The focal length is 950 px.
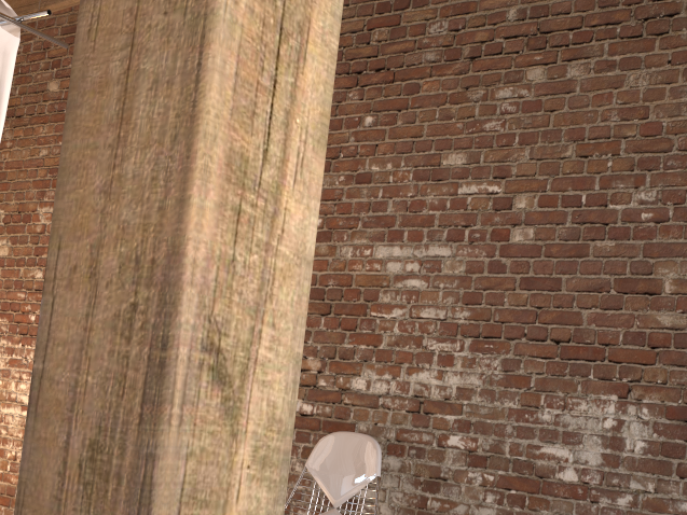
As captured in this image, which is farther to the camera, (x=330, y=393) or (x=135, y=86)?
(x=330, y=393)

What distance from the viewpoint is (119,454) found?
4.12ft

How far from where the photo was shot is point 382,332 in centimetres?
417

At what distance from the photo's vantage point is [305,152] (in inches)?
57.9

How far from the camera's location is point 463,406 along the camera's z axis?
3876mm

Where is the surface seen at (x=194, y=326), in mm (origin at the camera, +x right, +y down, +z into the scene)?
(-199, 93, 1268)

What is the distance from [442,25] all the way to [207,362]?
328 cm

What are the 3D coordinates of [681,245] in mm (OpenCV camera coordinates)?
(1236, -43, 3519)

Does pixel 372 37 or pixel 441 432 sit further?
pixel 372 37

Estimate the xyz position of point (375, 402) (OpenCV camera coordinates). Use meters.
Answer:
(0.14, 0.63, 4.11)

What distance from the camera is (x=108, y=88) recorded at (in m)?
1.40

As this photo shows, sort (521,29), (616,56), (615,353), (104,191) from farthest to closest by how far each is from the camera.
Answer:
(521,29), (616,56), (615,353), (104,191)

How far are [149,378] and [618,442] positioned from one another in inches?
104

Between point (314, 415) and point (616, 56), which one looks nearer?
point (616, 56)

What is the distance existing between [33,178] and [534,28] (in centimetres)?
316

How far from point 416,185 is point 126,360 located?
303 cm

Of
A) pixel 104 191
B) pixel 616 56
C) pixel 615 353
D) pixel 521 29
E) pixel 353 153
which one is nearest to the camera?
pixel 104 191

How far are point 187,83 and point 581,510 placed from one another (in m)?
2.74

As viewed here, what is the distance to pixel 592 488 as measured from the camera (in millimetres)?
3510

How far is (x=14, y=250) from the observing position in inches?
225

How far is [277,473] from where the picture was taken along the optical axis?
4.64 ft

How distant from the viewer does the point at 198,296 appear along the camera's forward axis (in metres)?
1.28

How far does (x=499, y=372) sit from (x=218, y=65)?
2728mm
